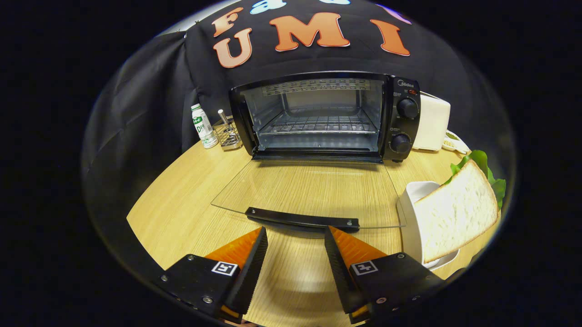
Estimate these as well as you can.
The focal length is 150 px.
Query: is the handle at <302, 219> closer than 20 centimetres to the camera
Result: Yes.
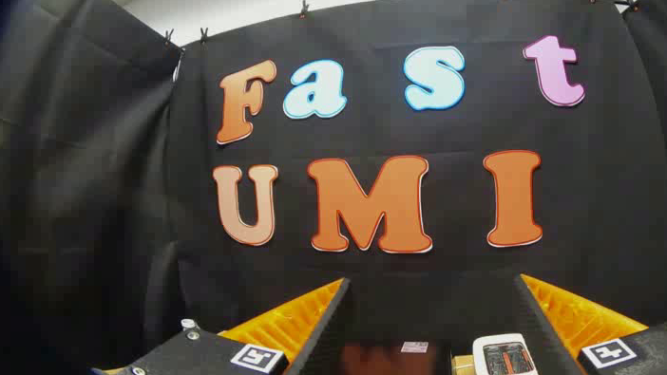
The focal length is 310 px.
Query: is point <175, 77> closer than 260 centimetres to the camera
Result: Yes.
